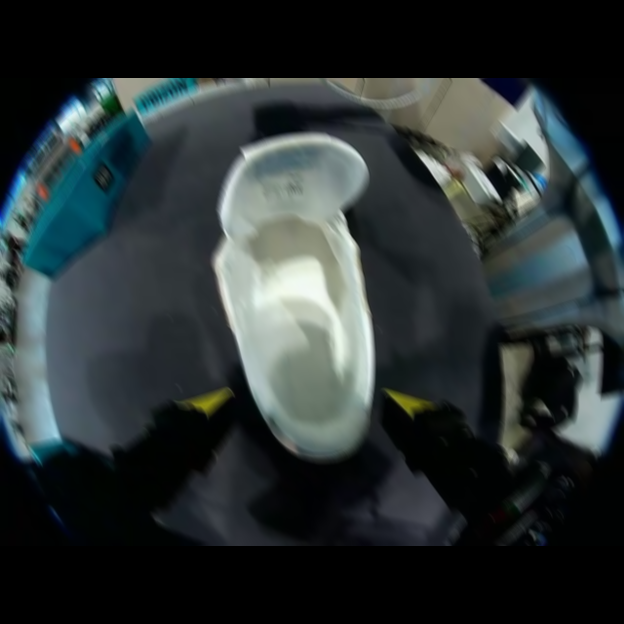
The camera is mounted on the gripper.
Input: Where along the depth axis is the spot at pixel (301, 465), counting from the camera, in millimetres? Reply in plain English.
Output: The camera is 184 mm from the spot at pixel (301, 465).
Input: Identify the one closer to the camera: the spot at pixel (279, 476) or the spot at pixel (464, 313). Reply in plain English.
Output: The spot at pixel (279, 476), by the look of it.
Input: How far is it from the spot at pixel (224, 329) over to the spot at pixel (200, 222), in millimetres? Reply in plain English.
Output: About 151 mm, straight-line.
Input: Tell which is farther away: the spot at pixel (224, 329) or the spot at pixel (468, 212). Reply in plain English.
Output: That would be the spot at pixel (468, 212).
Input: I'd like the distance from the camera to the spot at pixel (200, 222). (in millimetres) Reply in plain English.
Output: The spot at pixel (200, 222) sits about 227 mm away.
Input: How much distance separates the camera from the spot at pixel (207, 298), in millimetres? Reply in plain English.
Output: It's 210 mm away.
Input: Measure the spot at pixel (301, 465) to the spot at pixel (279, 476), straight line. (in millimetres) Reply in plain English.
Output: Just about 30 mm.
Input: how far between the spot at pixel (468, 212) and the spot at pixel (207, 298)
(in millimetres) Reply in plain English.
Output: roughly 2139 mm
